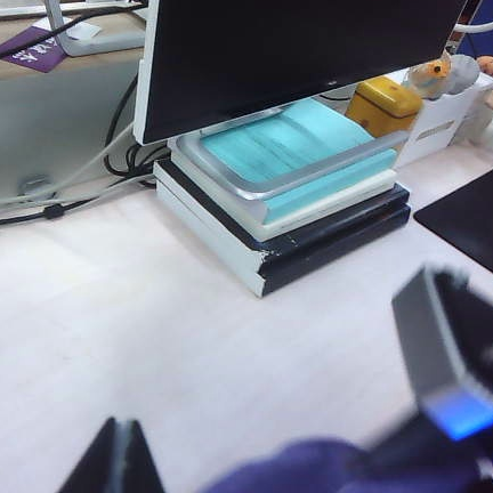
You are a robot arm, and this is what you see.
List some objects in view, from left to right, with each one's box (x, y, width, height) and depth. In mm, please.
black hardcover book: [159, 161, 251, 106], 587 mm
black hardcover book: [259, 204, 152, 92], 580 mm
yellow box: [346, 76, 76, 61], 741 mm

